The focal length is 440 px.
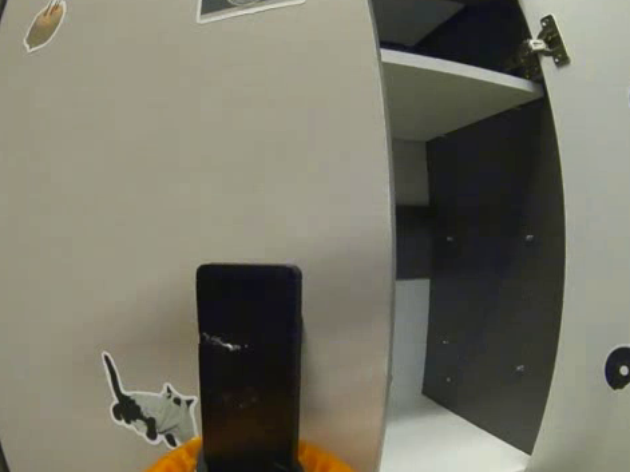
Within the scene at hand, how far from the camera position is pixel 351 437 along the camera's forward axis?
0.144 metres

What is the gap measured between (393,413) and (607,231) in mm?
435

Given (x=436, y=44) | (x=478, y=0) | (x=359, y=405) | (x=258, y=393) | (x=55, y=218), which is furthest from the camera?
(x=436, y=44)

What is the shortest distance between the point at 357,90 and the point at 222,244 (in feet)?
0.267

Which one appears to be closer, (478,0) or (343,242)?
(343,242)

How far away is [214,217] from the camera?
0.156m

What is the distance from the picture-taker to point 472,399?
1.736ft

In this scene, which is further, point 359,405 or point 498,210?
point 498,210

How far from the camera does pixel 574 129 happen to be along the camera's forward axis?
13.86 inches

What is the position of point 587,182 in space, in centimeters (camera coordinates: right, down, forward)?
(26.1, -5.9, 34.3)

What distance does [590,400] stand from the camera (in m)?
0.318

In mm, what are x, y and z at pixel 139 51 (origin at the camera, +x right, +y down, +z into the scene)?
(-76, -97, 166)

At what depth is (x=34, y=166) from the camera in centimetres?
18.6

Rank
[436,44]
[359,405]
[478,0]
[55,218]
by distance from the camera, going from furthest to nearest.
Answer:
[436,44] → [478,0] → [55,218] → [359,405]

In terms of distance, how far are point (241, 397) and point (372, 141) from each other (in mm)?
104

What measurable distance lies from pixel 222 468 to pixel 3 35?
0.318 metres

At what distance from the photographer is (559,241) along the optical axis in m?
0.390

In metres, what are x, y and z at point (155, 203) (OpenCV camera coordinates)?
(-0.063, -0.015, 0.163)

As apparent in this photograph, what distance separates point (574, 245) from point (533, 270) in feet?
0.252

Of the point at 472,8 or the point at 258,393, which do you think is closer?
the point at 258,393

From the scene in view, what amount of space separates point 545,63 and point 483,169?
0.612ft

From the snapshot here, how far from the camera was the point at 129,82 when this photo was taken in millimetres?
167

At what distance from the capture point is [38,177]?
0.605ft
